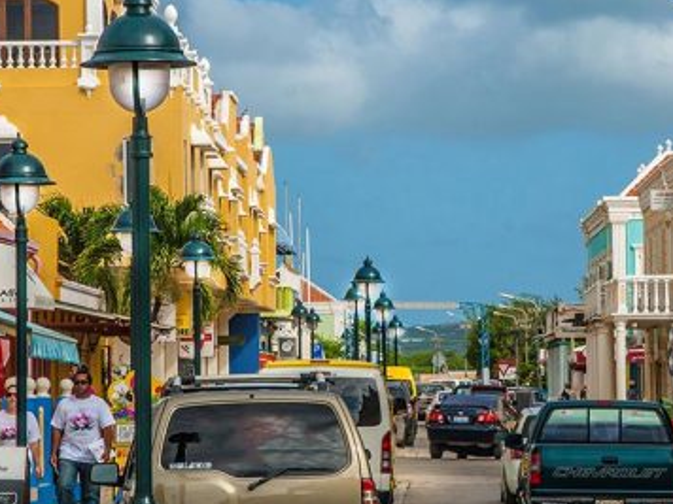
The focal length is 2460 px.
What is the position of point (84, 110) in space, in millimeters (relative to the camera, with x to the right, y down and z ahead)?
(-5788, -3255, 56611)

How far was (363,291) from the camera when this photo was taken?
55.9 m

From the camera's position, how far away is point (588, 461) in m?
24.7

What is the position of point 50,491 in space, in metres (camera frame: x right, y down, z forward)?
(-3.89, 3.26, 33.63)

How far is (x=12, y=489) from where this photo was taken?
18.6 m

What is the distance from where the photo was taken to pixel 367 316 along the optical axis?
56.5 metres

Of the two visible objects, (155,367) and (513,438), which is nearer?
(513,438)

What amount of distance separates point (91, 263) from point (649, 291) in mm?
24806

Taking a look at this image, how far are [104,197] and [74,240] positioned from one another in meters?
2.50

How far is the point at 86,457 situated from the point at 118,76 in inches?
388

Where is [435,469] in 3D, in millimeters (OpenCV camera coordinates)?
(2147, 4700, 53252)

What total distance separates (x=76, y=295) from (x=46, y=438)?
1235 centimetres

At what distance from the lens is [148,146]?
1739cm

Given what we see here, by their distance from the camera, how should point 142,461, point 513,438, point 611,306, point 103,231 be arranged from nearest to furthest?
point 142,461, point 513,438, point 103,231, point 611,306

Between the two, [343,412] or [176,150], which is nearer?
[343,412]

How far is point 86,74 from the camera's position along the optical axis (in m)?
56.2

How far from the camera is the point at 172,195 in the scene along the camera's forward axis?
2329 inches

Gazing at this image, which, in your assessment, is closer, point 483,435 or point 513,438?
point 513,438

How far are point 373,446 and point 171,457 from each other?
1247 centimetres

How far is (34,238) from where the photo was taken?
43.8 m

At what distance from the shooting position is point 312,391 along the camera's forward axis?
17132mm

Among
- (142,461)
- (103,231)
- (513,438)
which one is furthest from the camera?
(103,231)

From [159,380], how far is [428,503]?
2397cm
